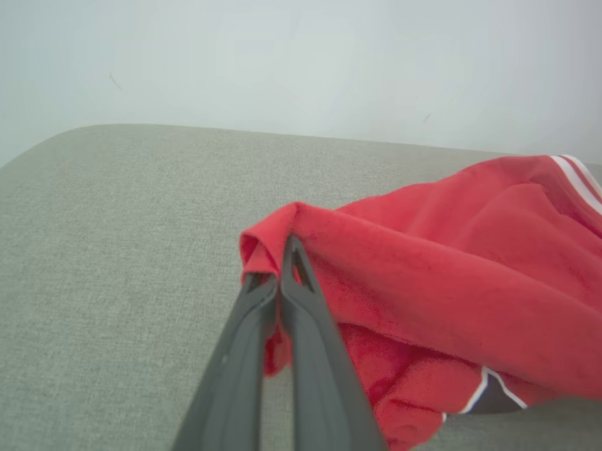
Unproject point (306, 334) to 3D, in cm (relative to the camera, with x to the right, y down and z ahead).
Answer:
(0.1, 2.5, 7.0)

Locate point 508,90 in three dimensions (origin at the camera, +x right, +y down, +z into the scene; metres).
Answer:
(0.377, -0.247, 0.582)

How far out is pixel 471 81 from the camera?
0.57 meters

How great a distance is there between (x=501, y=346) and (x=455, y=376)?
0.082 ft

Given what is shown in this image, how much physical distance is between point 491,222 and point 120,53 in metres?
0.59

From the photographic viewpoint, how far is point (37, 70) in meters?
0.49

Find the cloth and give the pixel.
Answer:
[438, 275]

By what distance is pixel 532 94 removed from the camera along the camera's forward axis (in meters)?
0.59

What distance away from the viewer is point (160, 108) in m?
0.54

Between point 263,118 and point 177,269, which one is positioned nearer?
point 177,269

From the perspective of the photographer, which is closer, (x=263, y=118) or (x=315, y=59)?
(x=315, y=59)

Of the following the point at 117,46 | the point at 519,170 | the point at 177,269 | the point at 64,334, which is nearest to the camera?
the point at 64,334

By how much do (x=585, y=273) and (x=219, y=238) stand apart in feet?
0.85

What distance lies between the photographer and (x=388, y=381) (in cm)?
15.1

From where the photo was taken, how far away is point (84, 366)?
0.483 feet

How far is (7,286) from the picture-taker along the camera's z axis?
0.573ft

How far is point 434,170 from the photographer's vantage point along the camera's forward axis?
0.36m

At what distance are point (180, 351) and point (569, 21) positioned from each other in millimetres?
753
